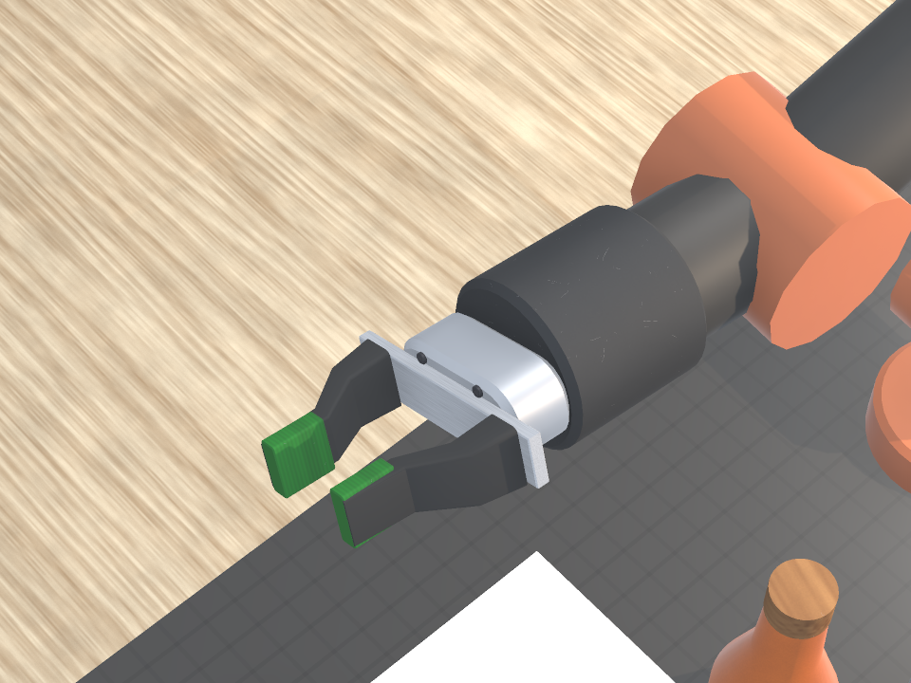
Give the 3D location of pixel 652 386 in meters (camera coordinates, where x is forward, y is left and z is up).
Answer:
(0.817, -0.076, -0.017)

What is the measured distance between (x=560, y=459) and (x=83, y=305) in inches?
39.25

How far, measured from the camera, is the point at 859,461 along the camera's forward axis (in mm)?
1220

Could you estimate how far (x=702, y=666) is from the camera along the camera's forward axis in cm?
114.3

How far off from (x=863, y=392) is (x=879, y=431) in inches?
2.08

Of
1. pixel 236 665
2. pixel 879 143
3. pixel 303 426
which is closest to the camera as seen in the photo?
pixel 303 426

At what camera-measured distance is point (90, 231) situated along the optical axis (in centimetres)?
216.7

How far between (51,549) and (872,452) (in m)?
0.961

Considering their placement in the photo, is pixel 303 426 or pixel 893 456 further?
pixel 893 456

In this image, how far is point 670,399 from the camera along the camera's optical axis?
1244 millimetres

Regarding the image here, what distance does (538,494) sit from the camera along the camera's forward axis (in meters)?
1.205

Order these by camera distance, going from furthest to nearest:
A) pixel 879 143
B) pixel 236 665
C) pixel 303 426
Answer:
pixel 236 665 → pixel 879 143 → pixel 303 426

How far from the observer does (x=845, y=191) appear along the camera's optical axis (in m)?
0.831

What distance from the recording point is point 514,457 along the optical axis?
764mm

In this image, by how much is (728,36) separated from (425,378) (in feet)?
5.269

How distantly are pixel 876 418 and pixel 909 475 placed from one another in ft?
0.121

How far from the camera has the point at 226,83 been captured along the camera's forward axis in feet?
7.506

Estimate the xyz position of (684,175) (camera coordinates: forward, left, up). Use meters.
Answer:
(0.854, -0.092, 0.067)

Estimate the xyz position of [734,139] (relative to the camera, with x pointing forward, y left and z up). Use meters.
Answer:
(0.847, -0.111, 0.080)

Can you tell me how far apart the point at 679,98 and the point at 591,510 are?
115.1 cm

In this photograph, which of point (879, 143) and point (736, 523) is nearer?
point (879, 143)

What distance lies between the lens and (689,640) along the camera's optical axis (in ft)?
3.779

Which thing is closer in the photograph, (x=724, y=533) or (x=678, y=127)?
(x=678, y=127)
